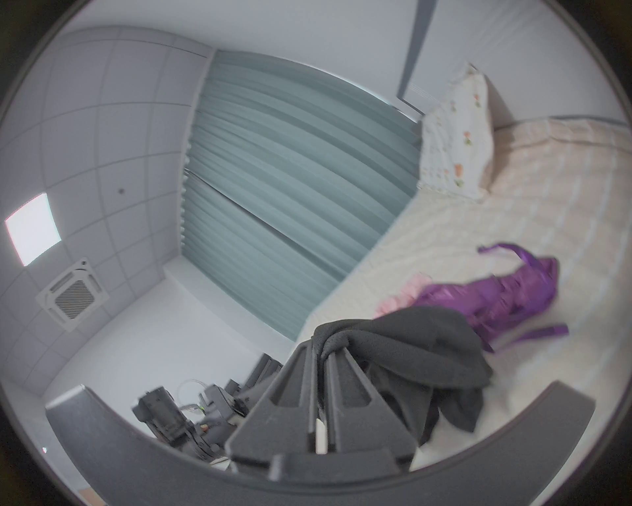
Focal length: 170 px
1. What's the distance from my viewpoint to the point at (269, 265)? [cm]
216.8
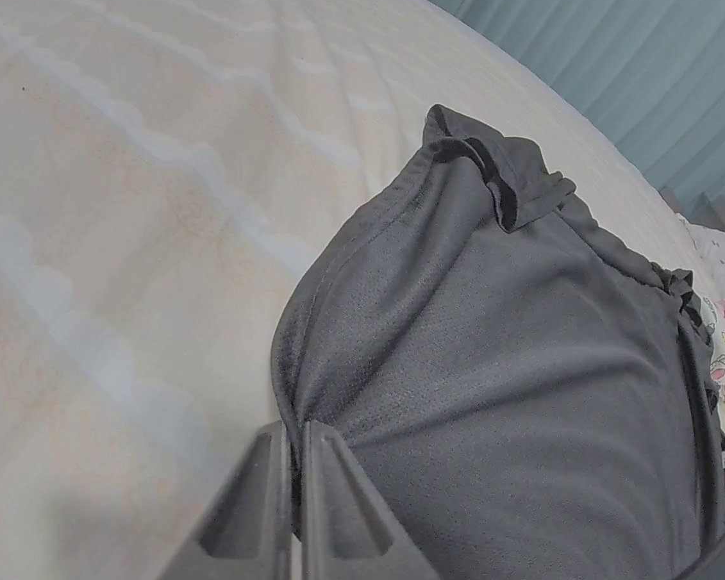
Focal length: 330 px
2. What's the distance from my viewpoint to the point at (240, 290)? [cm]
10.8
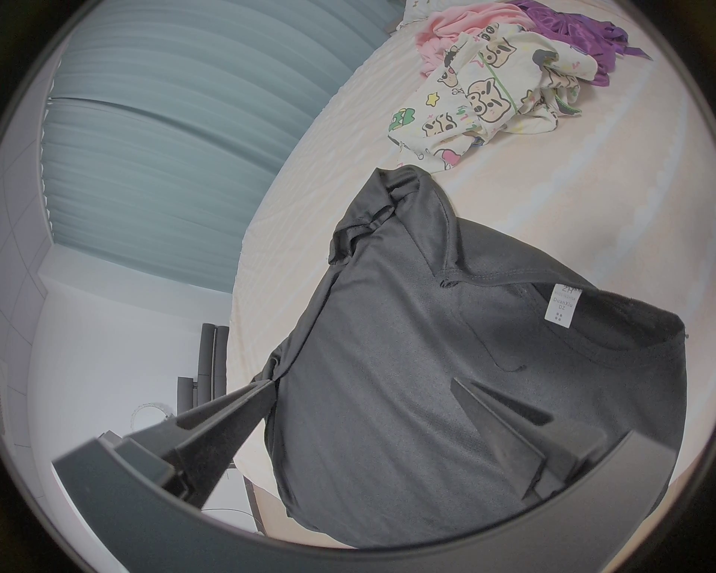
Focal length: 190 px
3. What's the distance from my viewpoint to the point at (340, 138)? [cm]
44.9
